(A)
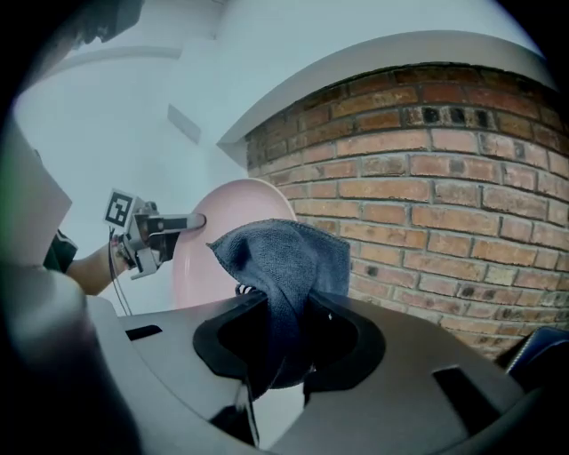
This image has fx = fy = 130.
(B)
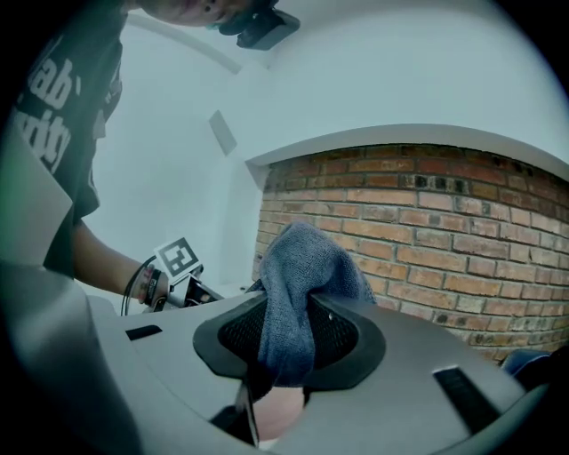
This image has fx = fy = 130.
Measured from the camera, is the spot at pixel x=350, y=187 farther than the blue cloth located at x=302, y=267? yes
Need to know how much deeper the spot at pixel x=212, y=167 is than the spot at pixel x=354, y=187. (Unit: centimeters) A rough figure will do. 18 centimeters
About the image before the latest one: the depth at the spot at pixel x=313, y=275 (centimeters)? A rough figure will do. 10 centimeters
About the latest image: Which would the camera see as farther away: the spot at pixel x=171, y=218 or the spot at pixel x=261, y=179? the spot at pixel x=261, y=179
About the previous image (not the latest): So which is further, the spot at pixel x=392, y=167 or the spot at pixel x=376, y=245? the spot at pixel x=376, y=245
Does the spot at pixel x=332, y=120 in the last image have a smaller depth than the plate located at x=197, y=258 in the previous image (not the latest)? no
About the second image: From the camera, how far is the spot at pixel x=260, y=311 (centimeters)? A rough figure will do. 8 centimeters
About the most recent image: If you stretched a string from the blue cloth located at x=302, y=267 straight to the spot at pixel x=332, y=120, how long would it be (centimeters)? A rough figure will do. 47 centimeters
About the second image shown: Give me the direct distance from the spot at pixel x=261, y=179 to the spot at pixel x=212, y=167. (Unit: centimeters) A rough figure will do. 29 centimeters
